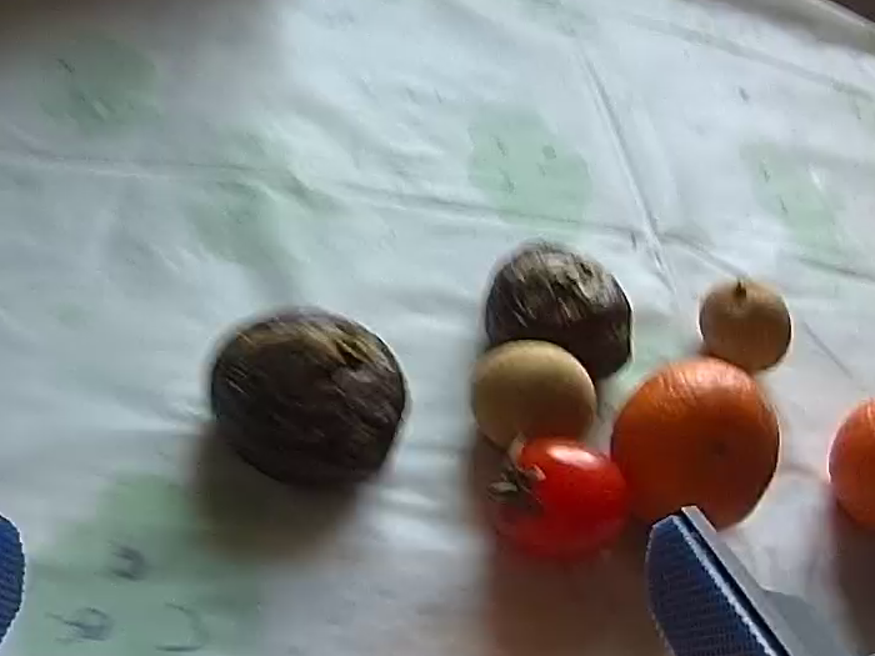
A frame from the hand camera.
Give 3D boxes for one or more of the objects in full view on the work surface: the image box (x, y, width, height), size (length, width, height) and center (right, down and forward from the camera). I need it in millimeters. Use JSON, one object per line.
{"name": "red tomato", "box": [492, 439, 137, 121], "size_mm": [27, 20, 22], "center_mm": [24, 38, 155]}

